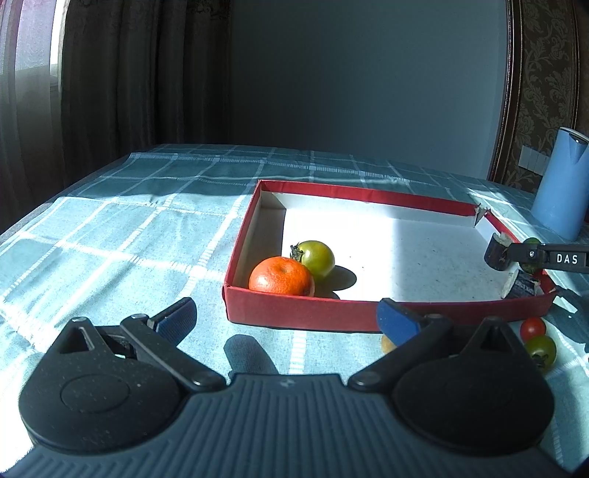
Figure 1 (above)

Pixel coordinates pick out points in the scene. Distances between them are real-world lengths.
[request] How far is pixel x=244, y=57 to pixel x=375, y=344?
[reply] About 51.7in apart.
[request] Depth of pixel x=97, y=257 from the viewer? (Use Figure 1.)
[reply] Pixel x=97, y=257 sits about 8.6in away.
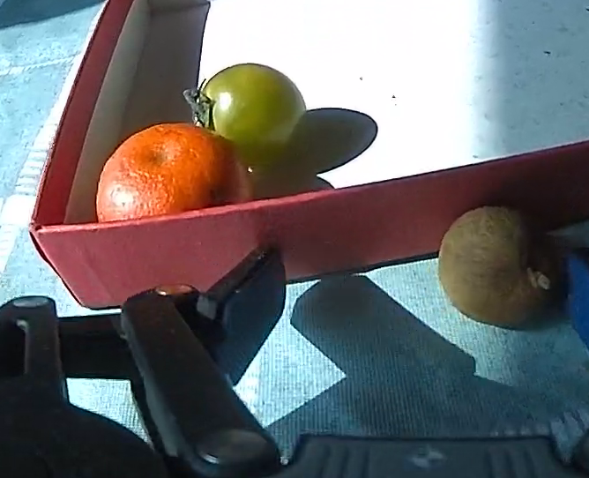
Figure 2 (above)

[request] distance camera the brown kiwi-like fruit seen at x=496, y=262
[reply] Close to 5.8in.
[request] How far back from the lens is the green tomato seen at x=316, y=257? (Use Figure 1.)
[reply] Estimated at 8.1in.
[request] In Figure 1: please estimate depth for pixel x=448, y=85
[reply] Looks like 33.7in.
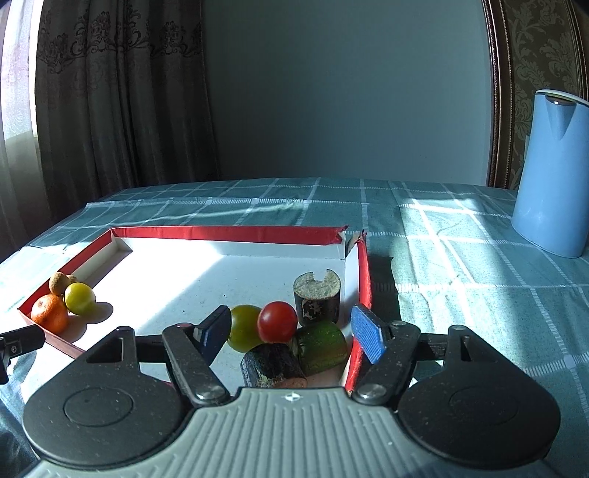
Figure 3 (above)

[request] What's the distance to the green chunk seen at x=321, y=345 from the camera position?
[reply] Roughly 6.2in from the viewpoint.
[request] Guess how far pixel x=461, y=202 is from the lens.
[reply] Close to 16.6in.
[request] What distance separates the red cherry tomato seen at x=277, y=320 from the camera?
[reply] The depth is 6.2in.
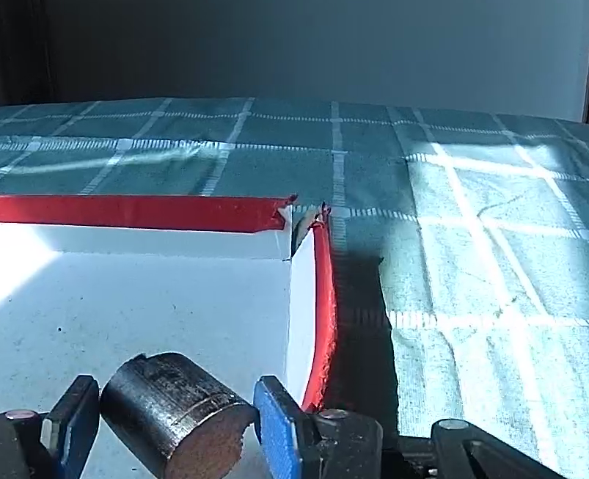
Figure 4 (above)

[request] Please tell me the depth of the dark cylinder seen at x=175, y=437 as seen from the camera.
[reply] The depth is 4.5in.
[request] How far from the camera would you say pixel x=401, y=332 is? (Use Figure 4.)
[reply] Pixel x=401, y=332 sits about 10.0in away.
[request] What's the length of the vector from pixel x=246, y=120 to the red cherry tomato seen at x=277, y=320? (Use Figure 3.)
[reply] Just about 47.1in.
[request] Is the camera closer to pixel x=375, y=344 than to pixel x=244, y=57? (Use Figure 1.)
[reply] Yes.
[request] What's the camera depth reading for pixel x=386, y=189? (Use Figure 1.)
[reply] Maybe 17.2in.
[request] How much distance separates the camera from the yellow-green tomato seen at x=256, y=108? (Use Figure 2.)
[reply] It's roughly 7.7in from the lens.
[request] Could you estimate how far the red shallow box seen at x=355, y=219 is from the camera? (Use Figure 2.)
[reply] 6.4in from the camera.
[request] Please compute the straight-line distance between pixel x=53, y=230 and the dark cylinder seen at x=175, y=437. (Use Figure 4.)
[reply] My estimate is 8.5in.
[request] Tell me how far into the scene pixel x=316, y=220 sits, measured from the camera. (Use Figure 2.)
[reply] Depth: 6.4in.
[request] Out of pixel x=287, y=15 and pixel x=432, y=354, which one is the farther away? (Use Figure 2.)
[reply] Pixel x=287, y=15 sits farther back.
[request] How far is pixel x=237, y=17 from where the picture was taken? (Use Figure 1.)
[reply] Approximately 39.1in.
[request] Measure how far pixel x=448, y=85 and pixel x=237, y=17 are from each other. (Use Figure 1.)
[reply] approx 39.7in
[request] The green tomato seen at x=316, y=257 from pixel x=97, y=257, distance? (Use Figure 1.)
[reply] Close to 8.1in.
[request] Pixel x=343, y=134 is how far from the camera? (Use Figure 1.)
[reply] The depth is 44.4in.
